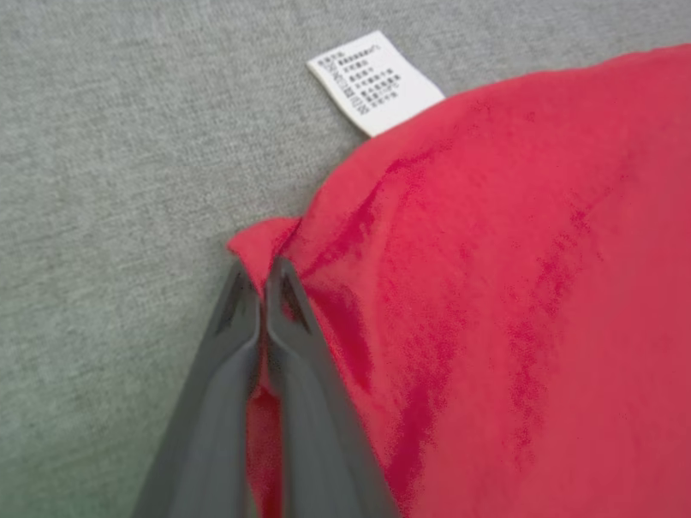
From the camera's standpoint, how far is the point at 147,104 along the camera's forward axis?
99 millimetres

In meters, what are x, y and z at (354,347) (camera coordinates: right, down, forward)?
(0.002, 0.021, 0.102)

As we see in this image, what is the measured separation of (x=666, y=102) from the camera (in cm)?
15.3

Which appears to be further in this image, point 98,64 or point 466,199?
point 466,199

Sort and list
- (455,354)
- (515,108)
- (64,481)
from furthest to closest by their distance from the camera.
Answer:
1. (515,108)
2. (455,354)
3. (64,481)

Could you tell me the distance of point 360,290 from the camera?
0.103 metres

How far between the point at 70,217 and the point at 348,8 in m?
0.097

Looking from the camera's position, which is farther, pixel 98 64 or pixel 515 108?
pixel 515 108

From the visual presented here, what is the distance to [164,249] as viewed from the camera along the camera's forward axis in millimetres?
94

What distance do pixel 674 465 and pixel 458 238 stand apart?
8.5 centimetres

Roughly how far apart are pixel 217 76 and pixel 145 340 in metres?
0.070

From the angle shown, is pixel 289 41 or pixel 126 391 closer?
pixel 126 391

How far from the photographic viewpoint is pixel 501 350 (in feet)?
0.378

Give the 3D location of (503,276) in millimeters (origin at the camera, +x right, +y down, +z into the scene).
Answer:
(41, 4, 120)

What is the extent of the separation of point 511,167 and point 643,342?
61mm

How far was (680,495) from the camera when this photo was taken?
4.98 inches

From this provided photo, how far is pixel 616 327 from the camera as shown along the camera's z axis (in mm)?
128

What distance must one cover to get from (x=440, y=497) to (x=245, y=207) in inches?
3.18

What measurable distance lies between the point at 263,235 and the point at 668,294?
120mm

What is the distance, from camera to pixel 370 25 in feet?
0.404

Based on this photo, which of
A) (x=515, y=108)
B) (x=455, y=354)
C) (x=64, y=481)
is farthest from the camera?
(x=515, y=108)

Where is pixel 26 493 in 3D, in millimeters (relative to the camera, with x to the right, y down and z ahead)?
(-66, 50, 78)

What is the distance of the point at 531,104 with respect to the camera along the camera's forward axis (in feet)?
0.442
